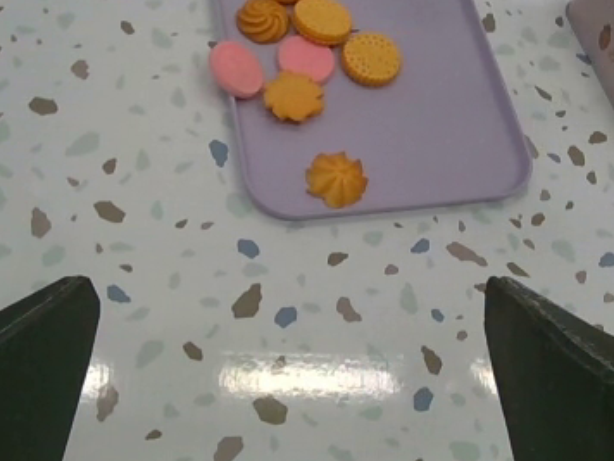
The camera is separated from pixel <118, 0> by 0.502 metres.
The camera is separated from pixel <47, 411> by 0.124 metres.
The camera is separated from pixel <138, 249> by 0.431 metres.
The camera is separated from pixel <607, 301> by 0.483 metres.
The camera is separated from pixel <435, 161> by 0.498 metres.
